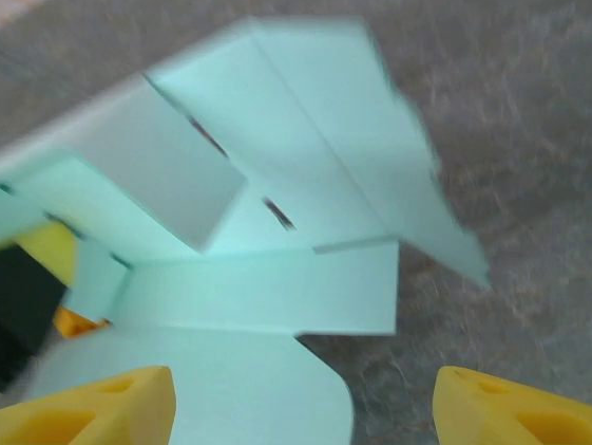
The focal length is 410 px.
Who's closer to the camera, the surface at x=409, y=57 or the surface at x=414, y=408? The surface at x=414, y=408.
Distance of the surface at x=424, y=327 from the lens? 223 millimetres.
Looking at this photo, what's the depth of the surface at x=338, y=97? 114 millimetres.
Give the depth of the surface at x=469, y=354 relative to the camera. 209 millimetres.
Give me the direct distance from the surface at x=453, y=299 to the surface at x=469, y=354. 29 millimetres.
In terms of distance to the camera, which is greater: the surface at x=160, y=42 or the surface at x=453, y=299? The surface at x=160, y=42.
